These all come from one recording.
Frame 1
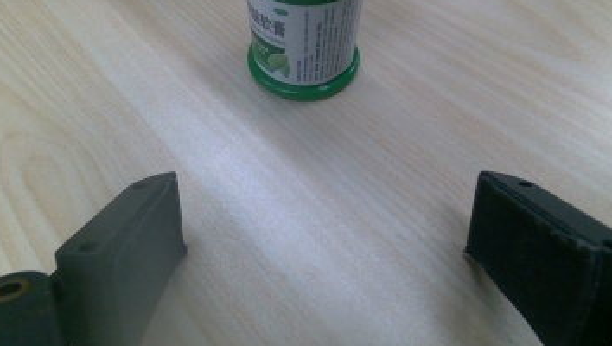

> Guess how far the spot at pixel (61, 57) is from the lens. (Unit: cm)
13.5
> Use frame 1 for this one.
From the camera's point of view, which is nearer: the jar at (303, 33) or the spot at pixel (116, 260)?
spot at pixel (116, 260)
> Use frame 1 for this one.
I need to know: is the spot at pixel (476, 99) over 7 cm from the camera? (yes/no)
yes
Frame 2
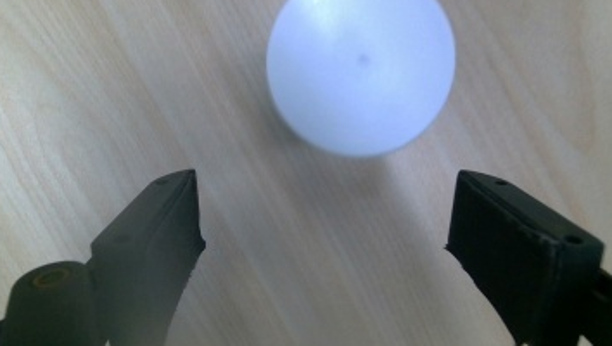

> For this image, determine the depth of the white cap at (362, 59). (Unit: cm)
8.0
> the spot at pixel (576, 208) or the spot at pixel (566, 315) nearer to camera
spot at pixel (566, 315)
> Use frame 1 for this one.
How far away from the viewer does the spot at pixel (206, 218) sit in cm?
10.6
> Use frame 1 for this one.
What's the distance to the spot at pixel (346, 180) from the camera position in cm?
11.3
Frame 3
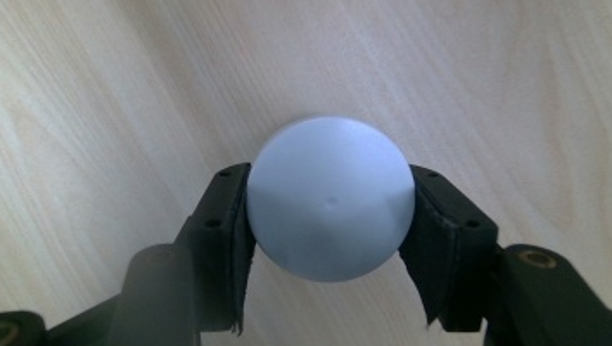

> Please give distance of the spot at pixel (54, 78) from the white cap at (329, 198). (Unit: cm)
12.4
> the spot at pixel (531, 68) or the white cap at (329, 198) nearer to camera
white cap at (329, 198)
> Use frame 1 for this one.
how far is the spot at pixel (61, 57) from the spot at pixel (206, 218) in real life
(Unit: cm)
8.8
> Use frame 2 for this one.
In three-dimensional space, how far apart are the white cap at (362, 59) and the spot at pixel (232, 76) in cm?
6.3
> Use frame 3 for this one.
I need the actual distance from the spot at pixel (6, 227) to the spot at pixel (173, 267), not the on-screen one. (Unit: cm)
12.9
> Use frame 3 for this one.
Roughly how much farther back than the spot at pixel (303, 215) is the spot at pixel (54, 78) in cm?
5.8
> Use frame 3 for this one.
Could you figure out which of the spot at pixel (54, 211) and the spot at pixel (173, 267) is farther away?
spot at pixel (54, 211)
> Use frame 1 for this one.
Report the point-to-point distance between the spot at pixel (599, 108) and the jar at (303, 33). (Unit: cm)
10.3
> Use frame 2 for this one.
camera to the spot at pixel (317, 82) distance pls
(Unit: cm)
8.1
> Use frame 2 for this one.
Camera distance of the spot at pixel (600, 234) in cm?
14.9
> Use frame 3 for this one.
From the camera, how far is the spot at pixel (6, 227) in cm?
14.8
